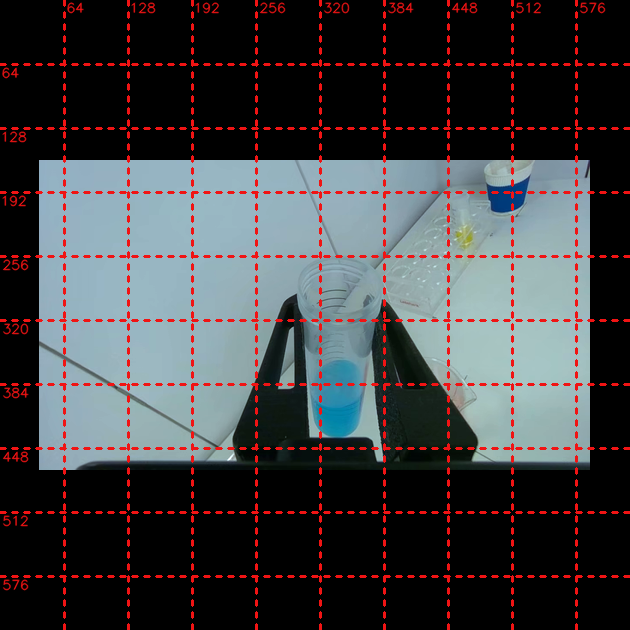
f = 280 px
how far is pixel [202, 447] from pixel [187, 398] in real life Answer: 10.6 centimeters
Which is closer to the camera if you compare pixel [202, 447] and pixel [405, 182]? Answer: pixel [202, 447]
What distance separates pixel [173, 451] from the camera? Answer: 42.9 centimeters
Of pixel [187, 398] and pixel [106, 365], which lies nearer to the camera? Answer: pixel [106, 365]
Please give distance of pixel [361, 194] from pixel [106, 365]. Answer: 49.6 centimeters
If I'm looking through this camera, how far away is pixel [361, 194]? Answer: 53.7 centimeters
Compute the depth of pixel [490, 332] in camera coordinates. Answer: 41.8 centimeters
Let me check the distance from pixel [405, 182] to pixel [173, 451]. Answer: 68.9 centimeters
